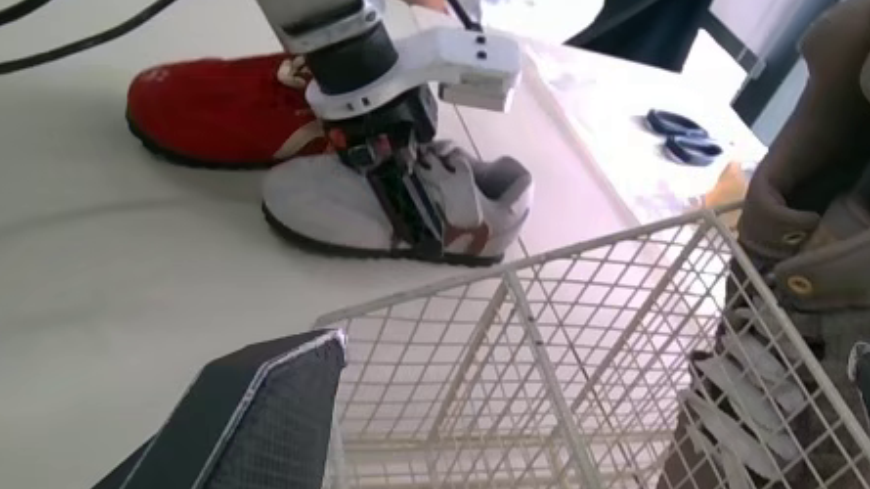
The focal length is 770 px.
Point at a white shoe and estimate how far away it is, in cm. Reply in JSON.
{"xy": [321, 206], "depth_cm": 43.5}
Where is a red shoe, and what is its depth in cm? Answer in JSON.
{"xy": [204, 114], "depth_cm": 43.8}
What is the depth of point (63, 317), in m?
0.355
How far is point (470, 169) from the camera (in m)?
0.464
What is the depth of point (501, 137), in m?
0.642
